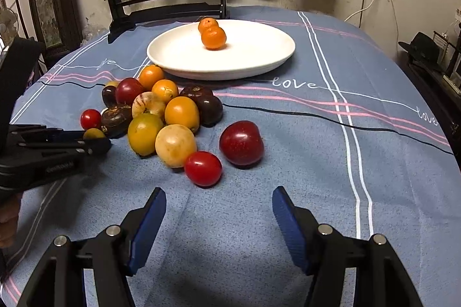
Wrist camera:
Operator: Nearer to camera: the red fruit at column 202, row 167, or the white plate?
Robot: The red fruit is closest.
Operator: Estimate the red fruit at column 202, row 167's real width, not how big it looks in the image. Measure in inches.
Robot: Maybe 1.2 in.
